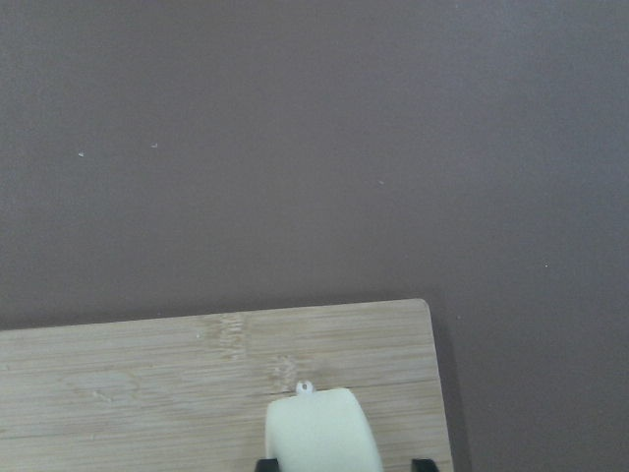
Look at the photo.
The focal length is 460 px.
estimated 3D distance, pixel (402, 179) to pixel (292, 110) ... 7 cm
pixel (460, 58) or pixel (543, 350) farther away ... pixel (460, 58)
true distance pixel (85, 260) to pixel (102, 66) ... 10 cm
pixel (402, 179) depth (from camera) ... 23 cm
